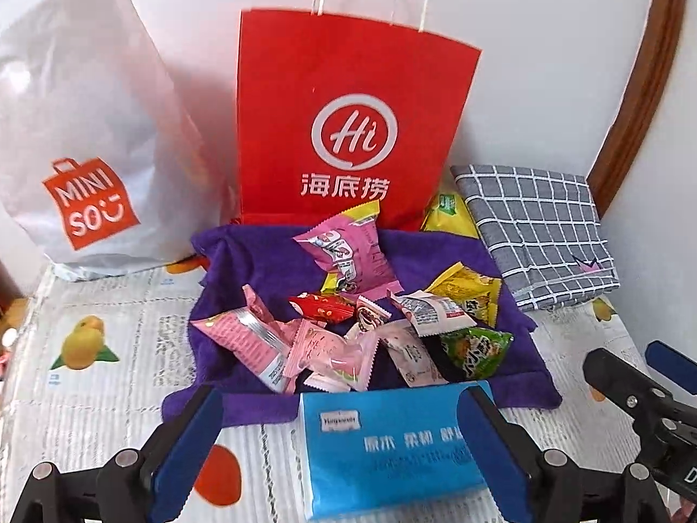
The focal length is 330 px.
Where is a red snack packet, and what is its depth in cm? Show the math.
Pixel: (329, 308)
Edge pixels: (292, 305), (355, 310)
Span in pixels = √((355 - 292)² + (310 - 305)²) = 63 px
Real span ≈ 5.5 cm
Depth = focal length × real span / span in pixels = 330 × 5.5 / 63 = 28.8 cm
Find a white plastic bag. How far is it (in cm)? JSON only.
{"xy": [96, 160], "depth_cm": 20.9}
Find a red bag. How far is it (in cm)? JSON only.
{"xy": [350, 108], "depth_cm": 27.1}
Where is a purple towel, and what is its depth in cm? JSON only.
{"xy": [264, 257], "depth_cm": 36.7}
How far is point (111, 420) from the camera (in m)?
0.227
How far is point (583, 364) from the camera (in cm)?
12.9
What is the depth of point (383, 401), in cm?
22.6
